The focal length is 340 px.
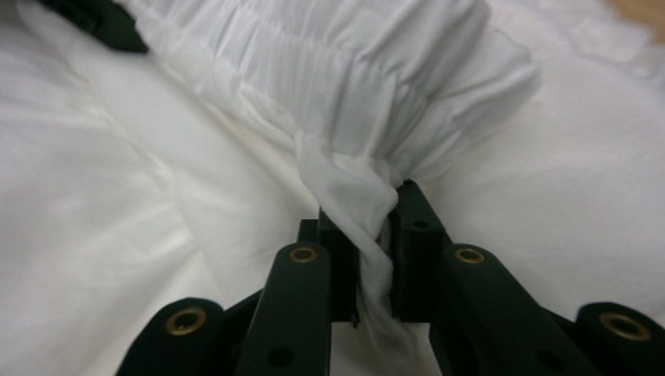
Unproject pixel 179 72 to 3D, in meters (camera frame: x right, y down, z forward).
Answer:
(-0.060, -0.045, 0.134)

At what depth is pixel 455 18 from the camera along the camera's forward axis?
0.085 meters

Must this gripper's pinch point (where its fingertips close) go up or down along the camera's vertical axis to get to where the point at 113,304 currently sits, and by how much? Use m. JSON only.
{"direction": "down", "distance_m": 0.030}

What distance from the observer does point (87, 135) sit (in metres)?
0.150

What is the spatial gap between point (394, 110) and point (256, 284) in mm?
62

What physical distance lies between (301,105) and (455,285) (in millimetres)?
59

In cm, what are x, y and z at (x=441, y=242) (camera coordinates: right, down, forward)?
(2.4, 1.2, 7.5)

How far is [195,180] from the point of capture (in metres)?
0.126

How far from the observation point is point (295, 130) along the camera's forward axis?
0.096 meters

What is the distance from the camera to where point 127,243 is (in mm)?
122

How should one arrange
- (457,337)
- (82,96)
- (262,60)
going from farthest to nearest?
(82,96) → (262,60) → (457,337)

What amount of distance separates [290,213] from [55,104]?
0.138 m

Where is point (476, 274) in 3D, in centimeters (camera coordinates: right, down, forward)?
(2.8, 1.7, 6.5)

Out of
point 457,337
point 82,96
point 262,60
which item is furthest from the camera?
point 82,96

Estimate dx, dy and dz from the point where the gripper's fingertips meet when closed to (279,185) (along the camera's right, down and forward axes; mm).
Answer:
(-27, -7, 5)

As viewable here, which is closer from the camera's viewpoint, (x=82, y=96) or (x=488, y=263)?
(x=488, y=263)

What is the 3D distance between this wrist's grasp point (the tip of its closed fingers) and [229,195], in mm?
45

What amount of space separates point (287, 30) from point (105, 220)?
0.318 feet

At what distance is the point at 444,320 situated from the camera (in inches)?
2.85

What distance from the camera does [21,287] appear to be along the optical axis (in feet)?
0.356

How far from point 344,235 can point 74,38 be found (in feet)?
0.615

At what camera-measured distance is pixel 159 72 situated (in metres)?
0.154

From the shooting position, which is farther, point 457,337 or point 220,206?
point 220,206

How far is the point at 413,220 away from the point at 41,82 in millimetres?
195

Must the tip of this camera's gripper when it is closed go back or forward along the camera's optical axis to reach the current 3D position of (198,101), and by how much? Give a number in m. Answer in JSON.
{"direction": "forward", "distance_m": 0.032}

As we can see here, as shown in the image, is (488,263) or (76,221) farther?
(76,221)

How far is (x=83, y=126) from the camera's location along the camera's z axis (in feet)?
0.504
